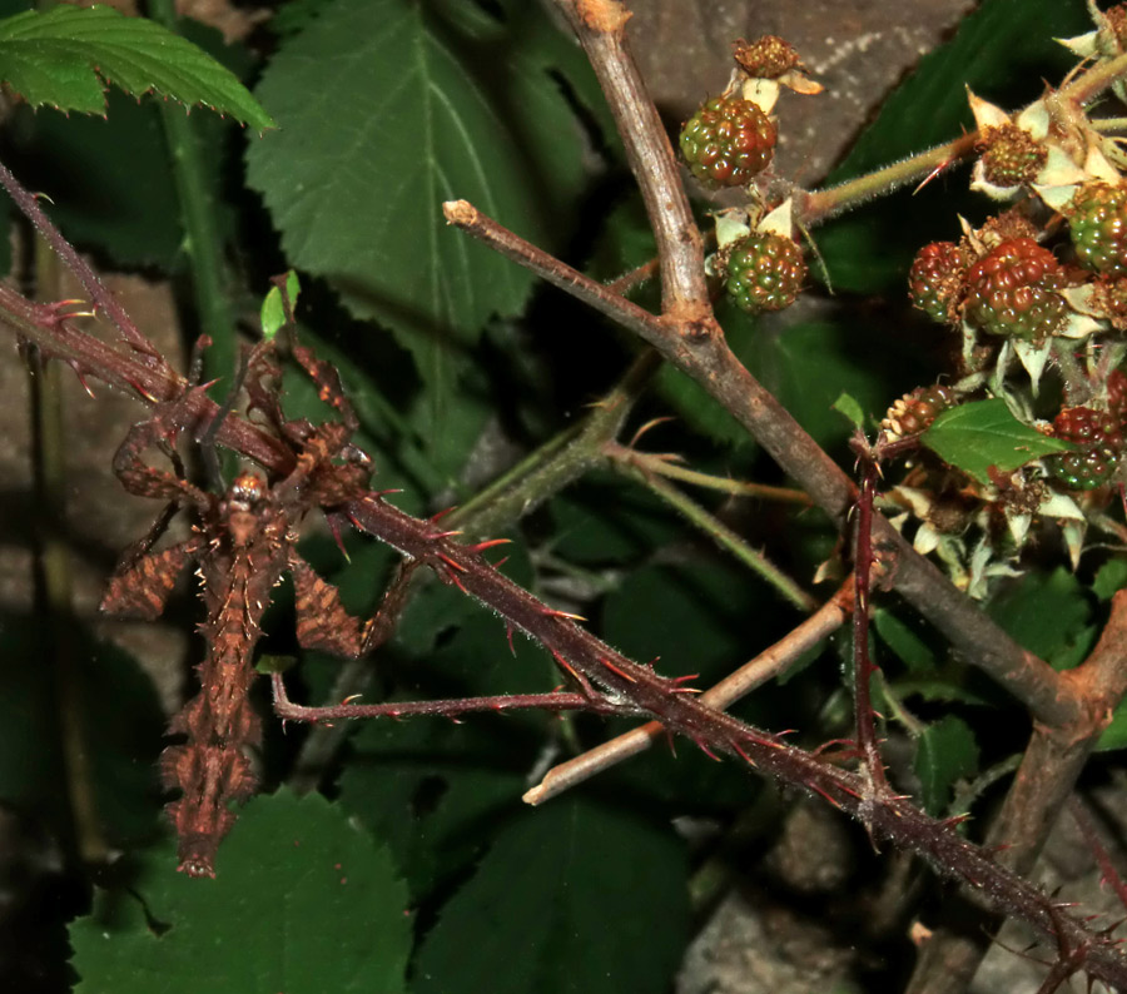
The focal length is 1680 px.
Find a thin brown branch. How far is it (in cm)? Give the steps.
Position in the image: (804, 471)
Endpoints: (458, 200), (1080, 711)
Size in the image = sqrt((1080 - 458)**2 + (711 - 200)**2) = 805 px
Actual size ~ 10.4 cm
Distance = focal length * actual size / size in the image = 1680 * 10.4 / 805 = 21.7 cm
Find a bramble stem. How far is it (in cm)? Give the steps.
Position in the image: (443, 706)
Endpoints: (276, 706), (634, 706)
Size in the image = 634 - 276 = 358 px
Actual size ~ 4.2 cm
Distance = focal length * actual size / size in the image = 1680 * 4.2 / 358 = 19.7 cm
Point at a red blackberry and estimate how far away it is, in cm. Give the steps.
Position in the image: (1016, 291)
Endpoints: (967, 278), (1067, 308)
Size in the image = sqrt((1067 - 967)**2 + (308 - 278)**2) = 104 px
Actual size ~ 1.3 cm
Distance = focal length * actual size / size in the image = 1680 * 1.3 / 104 = 21.0 cm
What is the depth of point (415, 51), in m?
0.290
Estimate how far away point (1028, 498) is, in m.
0.218
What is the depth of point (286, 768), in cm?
30.7
